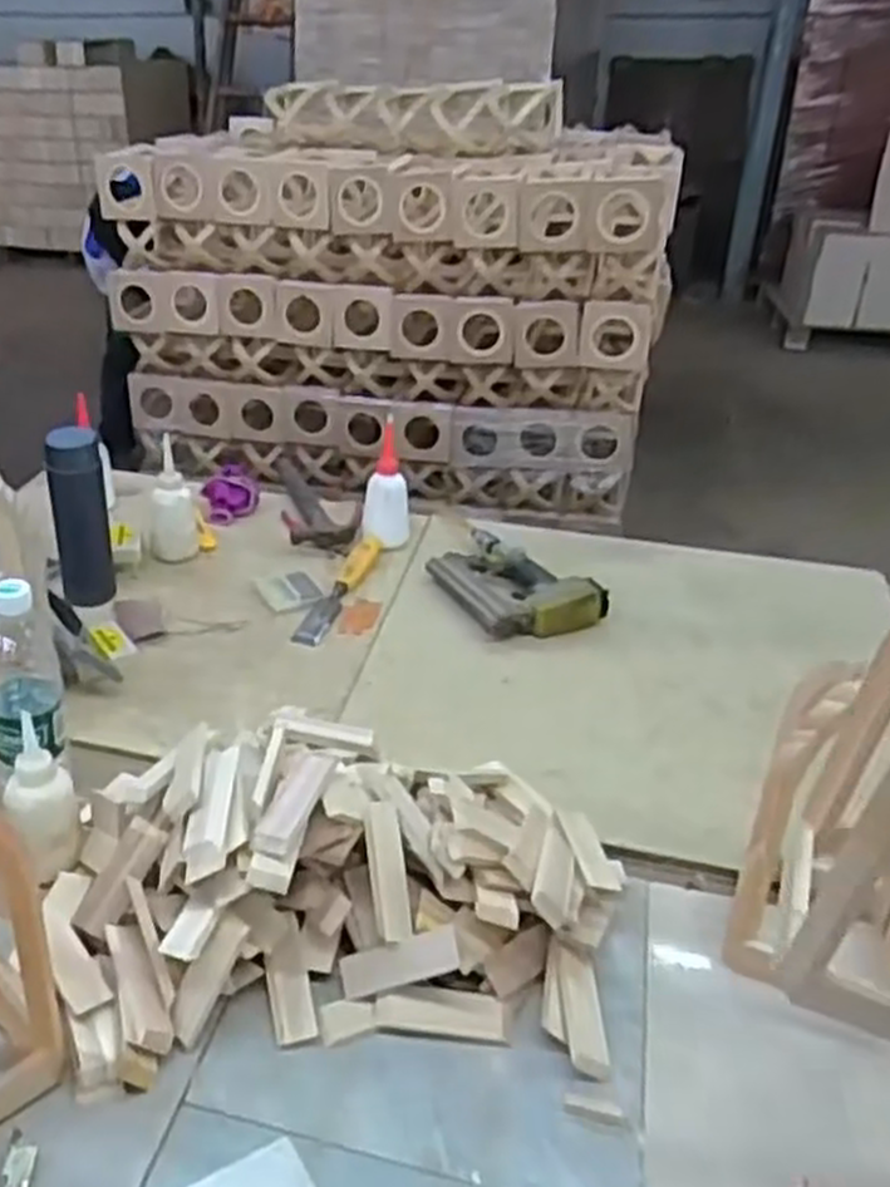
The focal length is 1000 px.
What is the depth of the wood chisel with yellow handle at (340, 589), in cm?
125.3
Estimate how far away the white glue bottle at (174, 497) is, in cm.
130.1
